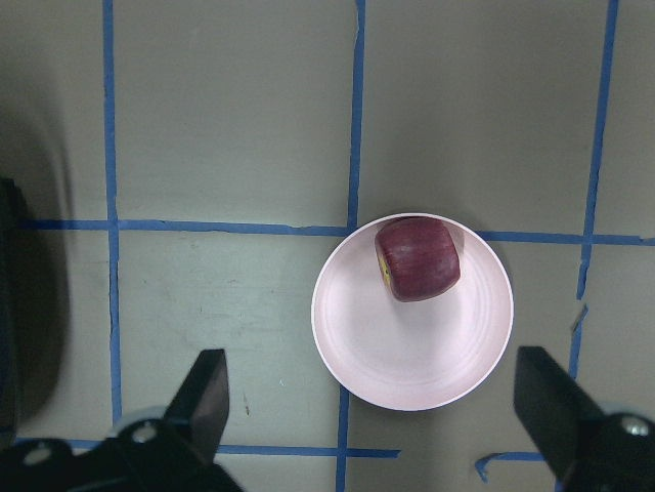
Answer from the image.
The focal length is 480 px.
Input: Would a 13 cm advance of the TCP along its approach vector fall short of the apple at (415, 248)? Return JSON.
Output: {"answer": true}
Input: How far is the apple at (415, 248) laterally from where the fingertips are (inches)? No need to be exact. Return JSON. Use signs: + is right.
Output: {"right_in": 2}
